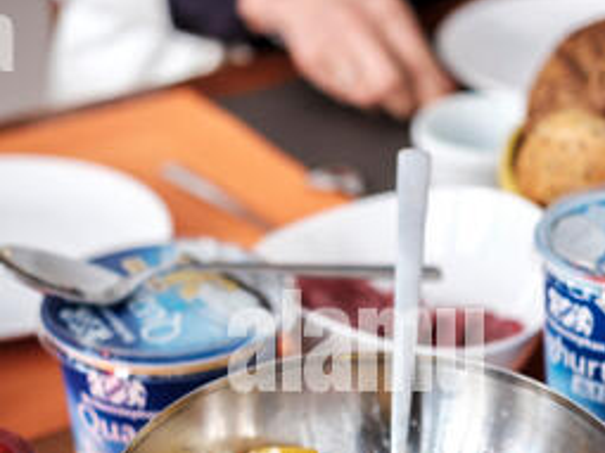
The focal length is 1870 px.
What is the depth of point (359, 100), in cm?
115.7
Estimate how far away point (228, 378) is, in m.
0.772
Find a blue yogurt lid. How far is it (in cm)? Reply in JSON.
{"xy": [160, 316], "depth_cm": 82.6}
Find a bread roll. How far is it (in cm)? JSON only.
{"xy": [577, 155], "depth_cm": 90.4}
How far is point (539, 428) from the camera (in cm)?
76.4
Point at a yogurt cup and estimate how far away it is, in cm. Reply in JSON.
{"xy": [150, 349], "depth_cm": 80.1}
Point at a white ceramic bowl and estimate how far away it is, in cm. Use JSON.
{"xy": [451, 245], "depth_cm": 94.7}
